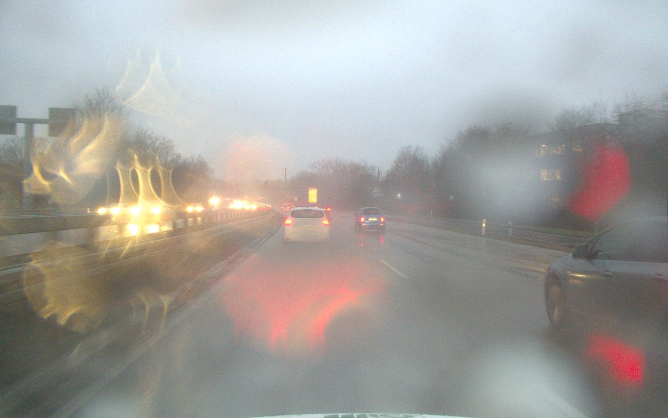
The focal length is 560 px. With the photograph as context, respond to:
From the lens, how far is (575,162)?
47.9 m

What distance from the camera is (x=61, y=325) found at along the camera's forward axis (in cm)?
670

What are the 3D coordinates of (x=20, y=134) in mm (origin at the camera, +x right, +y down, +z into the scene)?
(-21509, -4520, 37838)

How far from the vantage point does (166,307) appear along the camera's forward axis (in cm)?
839

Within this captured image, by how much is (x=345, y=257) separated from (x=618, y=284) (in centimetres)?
1364

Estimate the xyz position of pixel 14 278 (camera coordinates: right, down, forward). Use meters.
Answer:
(-3.24, 0.69, 5.61)

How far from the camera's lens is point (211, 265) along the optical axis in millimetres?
13888

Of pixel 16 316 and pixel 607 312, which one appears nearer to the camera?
pixel 607 312

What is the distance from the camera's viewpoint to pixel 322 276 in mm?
19370

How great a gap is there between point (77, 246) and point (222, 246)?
11010mm

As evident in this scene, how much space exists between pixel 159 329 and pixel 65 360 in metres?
1.85

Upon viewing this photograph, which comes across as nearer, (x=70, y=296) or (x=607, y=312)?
(x=607, y=312)

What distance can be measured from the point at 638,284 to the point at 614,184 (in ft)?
140

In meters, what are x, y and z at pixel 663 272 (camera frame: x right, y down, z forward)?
(3.07, 0.60, 5.33)

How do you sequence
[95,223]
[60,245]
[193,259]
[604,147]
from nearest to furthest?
[60,245] → [95,223] → [193,259] → [604,147]

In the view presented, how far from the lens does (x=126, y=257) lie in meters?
9.14

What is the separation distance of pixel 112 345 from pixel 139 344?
28cm

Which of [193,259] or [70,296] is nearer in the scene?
[70,296]

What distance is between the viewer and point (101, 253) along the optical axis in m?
8.81

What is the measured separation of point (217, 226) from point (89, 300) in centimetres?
1266

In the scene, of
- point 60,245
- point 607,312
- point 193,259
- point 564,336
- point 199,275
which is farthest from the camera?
point 193,259

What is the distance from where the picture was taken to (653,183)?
1789 inches

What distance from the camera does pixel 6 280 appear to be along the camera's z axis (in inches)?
217
